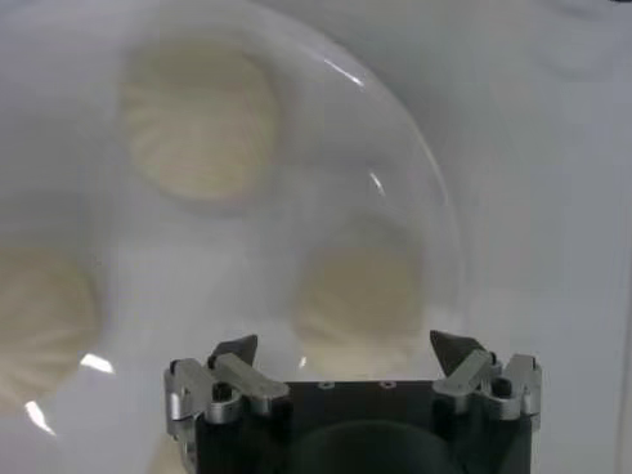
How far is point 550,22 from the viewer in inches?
11.77

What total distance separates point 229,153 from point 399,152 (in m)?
0.099

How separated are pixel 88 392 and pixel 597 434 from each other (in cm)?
37.4

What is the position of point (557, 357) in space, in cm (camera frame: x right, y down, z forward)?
(18.6, 9.2, 31.7)

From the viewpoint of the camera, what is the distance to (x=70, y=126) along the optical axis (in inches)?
8.60

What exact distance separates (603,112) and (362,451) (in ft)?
1.050

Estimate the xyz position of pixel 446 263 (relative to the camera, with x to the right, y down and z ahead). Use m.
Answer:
(0.082, 0.017, 0.266)

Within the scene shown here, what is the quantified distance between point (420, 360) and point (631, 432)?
8.21 inches

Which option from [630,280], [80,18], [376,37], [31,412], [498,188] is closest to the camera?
[80,18]

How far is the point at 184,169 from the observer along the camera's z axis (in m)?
0.237

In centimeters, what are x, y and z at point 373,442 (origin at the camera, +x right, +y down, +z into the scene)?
(1.8, 6.3, 12.9)

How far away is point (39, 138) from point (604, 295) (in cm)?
39.3

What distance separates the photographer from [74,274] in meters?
0.226

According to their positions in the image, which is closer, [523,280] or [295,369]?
[295,369]

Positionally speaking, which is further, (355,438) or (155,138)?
(155,138)

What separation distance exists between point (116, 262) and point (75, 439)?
0.100m

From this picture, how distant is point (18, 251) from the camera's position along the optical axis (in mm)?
218

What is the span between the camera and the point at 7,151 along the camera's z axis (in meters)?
0.211

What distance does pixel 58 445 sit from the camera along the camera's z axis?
228mm

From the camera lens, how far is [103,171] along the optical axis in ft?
0.743

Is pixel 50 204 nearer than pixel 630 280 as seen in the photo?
Yes

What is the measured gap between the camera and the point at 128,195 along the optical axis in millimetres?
231

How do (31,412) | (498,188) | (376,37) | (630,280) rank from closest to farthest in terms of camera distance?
(31,412) < (376,37) < (498,188) < (630,280)
